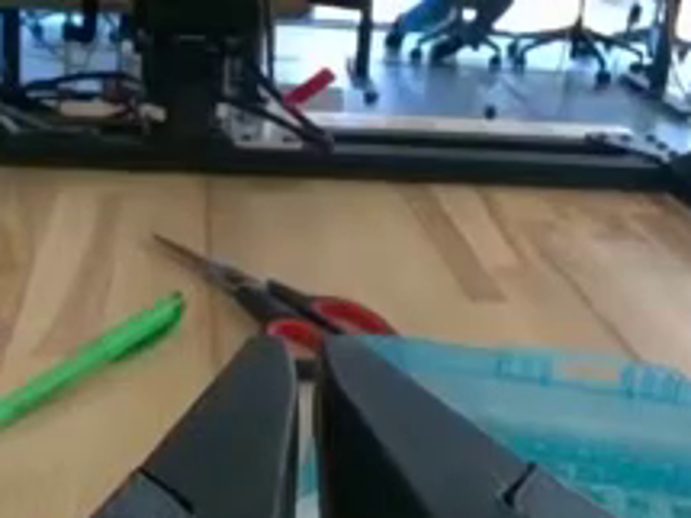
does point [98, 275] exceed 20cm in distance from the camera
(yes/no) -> yes
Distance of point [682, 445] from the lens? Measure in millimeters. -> Depth: 452mm.
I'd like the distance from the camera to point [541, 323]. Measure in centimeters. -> About 57.0cm.
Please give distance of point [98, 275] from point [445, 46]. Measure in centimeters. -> approx 392.7cm
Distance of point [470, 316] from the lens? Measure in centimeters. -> Around 57.0cm.
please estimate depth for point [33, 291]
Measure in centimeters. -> Roughly 53.9cm from the viewpoint.
